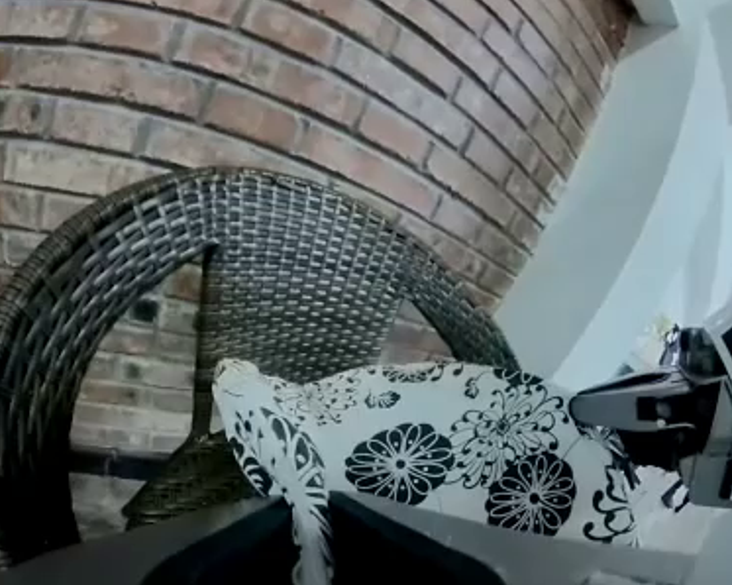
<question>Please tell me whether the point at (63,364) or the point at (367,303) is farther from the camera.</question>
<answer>the point at (367,303)</answer>
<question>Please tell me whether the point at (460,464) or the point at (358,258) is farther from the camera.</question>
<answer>the point at (358,258)</answer>
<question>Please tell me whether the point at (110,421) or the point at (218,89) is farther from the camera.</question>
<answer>the point at (110,421)</answer>
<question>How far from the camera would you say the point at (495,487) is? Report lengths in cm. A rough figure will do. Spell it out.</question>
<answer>twenty-one centimetres</answer>
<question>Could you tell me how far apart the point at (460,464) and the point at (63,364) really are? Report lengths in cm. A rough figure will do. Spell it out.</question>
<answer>thirty centimetres</answer>
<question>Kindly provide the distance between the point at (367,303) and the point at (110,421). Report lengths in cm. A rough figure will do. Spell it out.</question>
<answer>fifty centimetres</answer>
